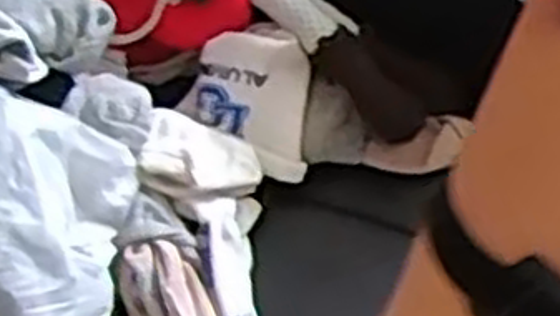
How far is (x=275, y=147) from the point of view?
71.3cm

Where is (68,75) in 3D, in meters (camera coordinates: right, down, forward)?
(-0.124, -0.048, 0.670)

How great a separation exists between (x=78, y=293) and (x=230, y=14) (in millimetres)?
220

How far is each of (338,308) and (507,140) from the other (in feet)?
1.010

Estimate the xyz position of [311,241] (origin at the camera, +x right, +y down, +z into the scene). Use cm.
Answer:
(1.9, 5.1, 69.6)

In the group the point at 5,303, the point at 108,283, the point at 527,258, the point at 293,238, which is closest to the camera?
the point at 527,258

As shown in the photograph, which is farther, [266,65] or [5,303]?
[266,65]

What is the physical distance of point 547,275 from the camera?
40.2 cm

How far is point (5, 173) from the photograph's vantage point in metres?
0.577

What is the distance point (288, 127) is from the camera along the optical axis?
2.349ft

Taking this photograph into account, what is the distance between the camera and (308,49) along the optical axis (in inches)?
28.16

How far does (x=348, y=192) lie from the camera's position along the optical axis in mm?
716

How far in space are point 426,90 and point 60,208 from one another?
0.264m

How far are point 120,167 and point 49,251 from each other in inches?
3.56

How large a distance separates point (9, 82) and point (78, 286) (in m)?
0.134

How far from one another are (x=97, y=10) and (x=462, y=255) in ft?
1.070

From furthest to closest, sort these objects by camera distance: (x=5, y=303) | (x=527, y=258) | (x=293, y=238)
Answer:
(x=293, y=238)
(x=5, y=303)
(x=527, y=258)

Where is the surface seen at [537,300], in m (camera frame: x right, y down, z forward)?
(0.092, 0.051, 0.404)

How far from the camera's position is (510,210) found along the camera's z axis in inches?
15.28

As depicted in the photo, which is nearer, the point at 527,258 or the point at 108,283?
the point at 527,258

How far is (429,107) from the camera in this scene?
743mm

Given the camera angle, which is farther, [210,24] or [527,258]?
[210,24]

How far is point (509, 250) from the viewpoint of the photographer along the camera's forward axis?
40.1 centimetres
